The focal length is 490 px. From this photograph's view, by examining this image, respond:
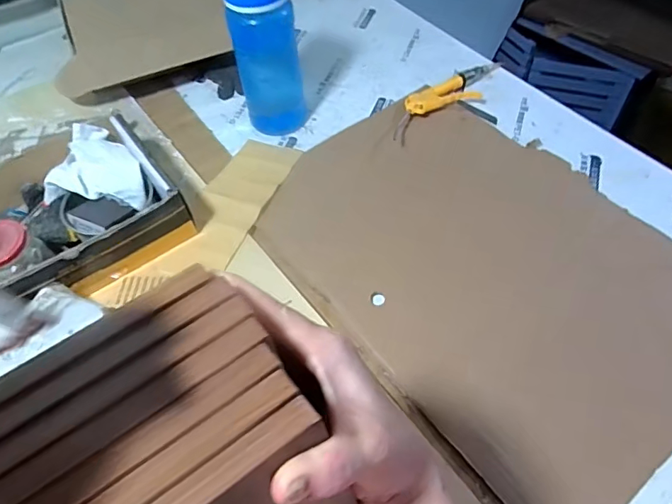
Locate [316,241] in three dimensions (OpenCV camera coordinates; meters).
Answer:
(-0.028, -0.016, 0.727)

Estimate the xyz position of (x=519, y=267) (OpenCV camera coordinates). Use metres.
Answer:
(0.255, 0.021, 0.680)

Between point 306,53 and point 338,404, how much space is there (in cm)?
90.3

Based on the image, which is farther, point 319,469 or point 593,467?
point 593,467

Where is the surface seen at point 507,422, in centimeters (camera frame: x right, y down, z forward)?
(19.5, 19.5, 55.8)

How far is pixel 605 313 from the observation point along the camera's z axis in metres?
0.632

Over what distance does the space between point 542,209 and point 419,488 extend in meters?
0.553

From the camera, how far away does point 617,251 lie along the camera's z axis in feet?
2.199

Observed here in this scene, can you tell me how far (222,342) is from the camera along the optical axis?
22.9 cm

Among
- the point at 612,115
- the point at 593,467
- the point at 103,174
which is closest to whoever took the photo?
the point at 593,467

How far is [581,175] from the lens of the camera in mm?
770

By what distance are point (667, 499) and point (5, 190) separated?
919mm

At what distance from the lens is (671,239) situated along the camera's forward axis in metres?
0.691

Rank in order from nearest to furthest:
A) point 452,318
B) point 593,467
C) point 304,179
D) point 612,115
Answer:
1. point 593,467
2. point 452,318
3. point 304,179
4. point 612,115

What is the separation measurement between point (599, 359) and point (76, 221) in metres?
0.713

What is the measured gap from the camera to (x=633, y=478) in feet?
1.697

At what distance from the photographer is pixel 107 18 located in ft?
3.005

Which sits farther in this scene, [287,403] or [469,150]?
[469,150]

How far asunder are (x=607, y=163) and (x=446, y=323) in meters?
0.417

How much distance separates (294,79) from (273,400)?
70.0 cm

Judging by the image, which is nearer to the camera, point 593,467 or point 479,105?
point 593,467

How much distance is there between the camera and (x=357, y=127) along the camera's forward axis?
870 mm

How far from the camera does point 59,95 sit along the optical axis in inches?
35.26
